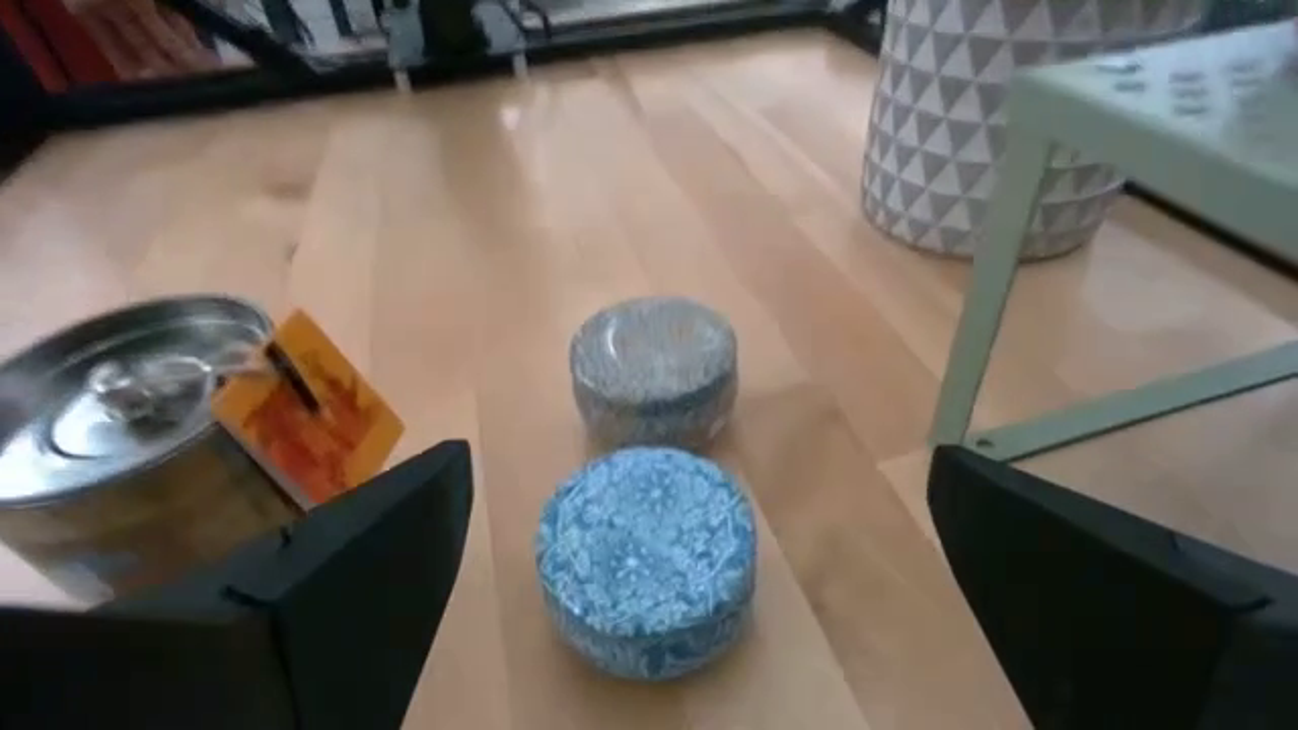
- the blue patterned candle at (x=645, y=538) grip opening (m): 0.059
- real distance the blue patterned candle at (x=645, y=538) to the planter at (x=958, y=41) (m): 0.251
